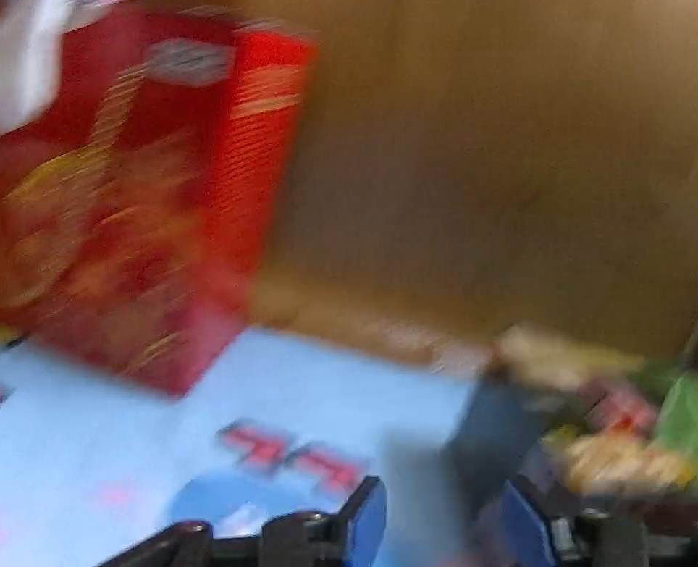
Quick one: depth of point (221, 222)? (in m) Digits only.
0.259
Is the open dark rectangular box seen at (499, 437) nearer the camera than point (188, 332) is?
yes
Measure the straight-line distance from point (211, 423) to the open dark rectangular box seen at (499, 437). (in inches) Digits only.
5.8
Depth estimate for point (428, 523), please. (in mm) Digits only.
238
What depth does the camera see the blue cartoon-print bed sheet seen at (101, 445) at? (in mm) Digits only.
233
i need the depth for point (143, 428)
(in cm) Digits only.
25.1
